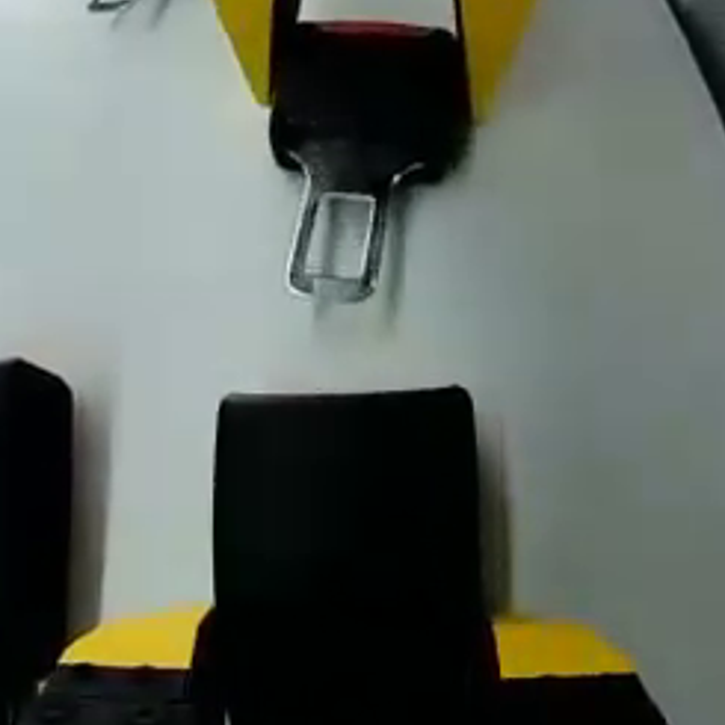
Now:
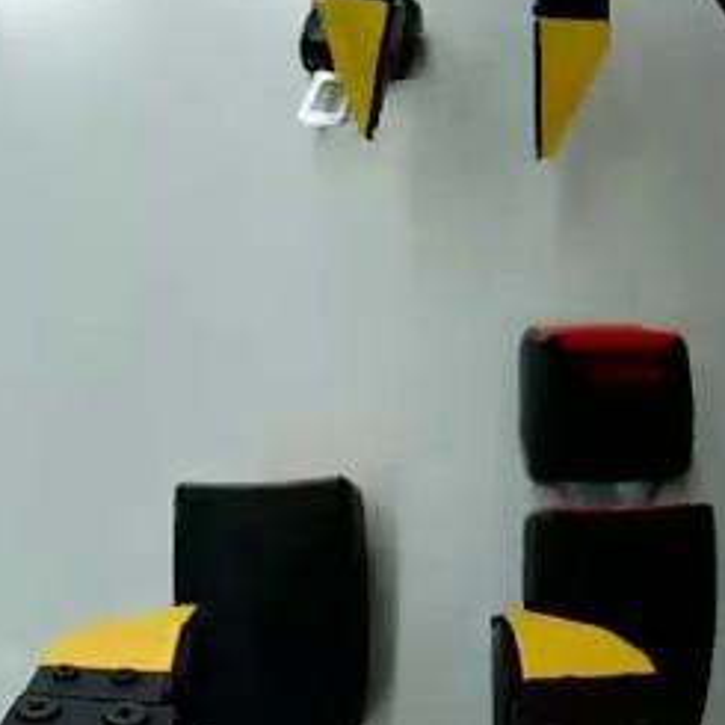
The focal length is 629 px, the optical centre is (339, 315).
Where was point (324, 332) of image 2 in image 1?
[93, 206]
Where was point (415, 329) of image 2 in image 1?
[189, 195]
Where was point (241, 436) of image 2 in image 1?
out of view
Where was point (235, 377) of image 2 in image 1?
[2, 260]
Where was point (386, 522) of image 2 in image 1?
[131, 413]
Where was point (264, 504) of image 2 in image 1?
out of view
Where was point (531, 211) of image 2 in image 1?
hidden
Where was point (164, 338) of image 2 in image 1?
out of view
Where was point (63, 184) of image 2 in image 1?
out of view
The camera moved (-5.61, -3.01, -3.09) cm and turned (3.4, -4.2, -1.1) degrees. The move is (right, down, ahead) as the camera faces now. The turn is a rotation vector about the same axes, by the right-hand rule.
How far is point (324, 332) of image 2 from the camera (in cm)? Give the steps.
Same point in image 1: (93, 206)
Lens distortion: too large to triangulate
Depth ≈ 21.8 cm
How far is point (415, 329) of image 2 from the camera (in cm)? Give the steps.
Same point in image 1: (189, 195)
Lens distortion: small
With the camera's turn undone = (189, 195) rotated by (-3.4, 4.2, 1.1) degrees = (240, 232)
Shift in x = 240 − 415 = -175 px
Pixels from centre = 240 − 339 = -99 px
Depth = (focal length × move right − pixels from centre × move ahead) / shift = (629 × (-5.61) − (-99) × (-3.09)) / (-175) = (-3528.69 − 305.91) / (-175) = -3834.6 / (-175) = 21.9 cm
